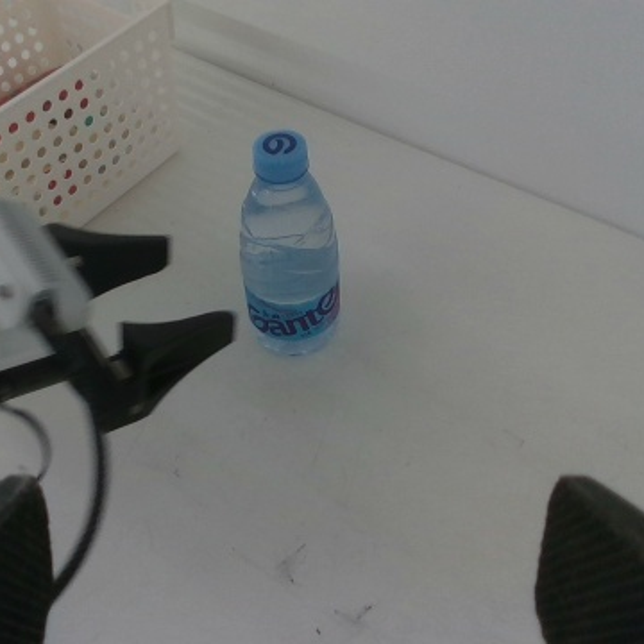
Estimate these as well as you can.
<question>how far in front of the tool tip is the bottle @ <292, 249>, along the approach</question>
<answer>377 mm</answer>
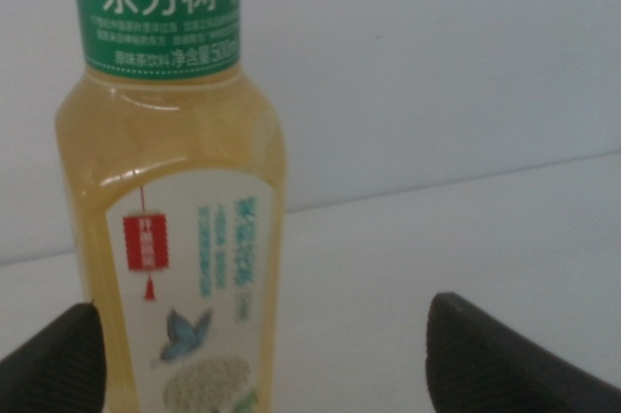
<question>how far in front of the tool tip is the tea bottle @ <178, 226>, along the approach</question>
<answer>29 mm</answer>
